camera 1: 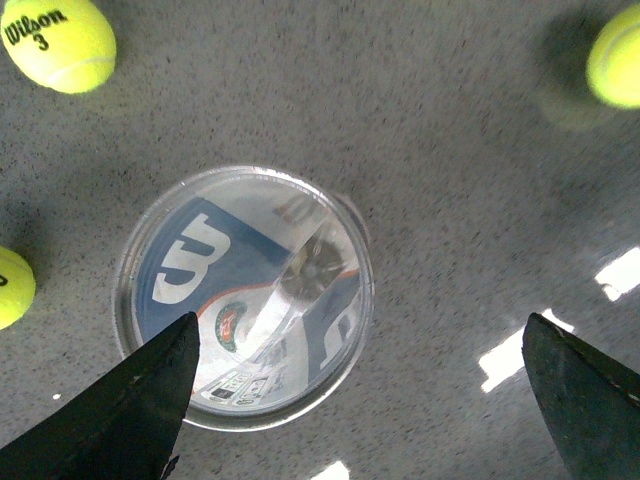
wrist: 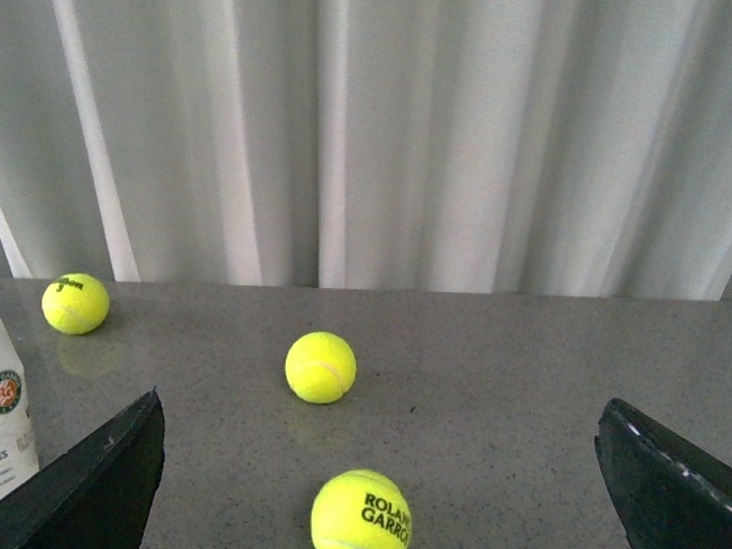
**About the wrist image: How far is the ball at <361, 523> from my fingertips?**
10.4 in away.

